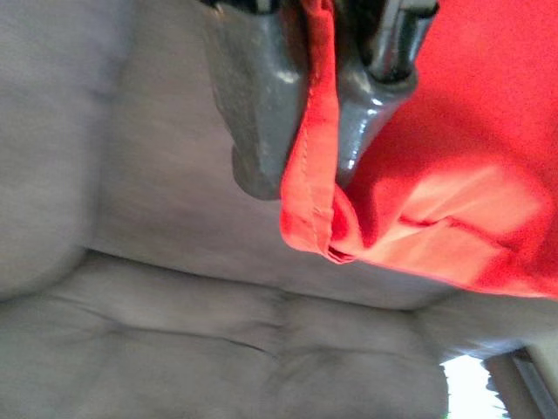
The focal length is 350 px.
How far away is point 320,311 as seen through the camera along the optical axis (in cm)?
93.0

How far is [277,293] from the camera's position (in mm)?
912

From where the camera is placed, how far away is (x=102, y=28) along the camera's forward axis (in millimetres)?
335

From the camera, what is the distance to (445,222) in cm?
10.8

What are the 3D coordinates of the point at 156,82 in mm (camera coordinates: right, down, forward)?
(-152, -153, 422)

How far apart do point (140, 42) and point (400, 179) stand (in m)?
0.40

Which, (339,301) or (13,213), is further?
(339,301)

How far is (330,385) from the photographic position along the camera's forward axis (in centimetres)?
89.0

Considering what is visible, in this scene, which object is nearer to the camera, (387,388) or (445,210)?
(445,210)

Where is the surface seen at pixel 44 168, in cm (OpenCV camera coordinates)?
(-28.1, -4.6, 40.8)

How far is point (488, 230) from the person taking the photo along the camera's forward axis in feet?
0.38

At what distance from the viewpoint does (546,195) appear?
115 millimetres

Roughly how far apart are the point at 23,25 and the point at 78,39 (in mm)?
44

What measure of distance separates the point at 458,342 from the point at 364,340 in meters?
0.31

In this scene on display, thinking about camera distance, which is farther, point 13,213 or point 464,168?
point 13,213

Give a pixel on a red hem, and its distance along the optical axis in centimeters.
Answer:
(315, 140), 5.8 centimeters

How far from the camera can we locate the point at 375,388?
3.060 feet

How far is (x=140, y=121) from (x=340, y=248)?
44.1cm
